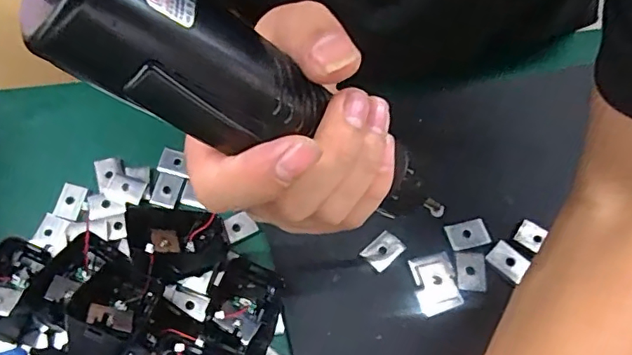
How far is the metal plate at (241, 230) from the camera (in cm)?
38.8
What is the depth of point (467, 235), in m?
0.37
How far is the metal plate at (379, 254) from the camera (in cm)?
37.3
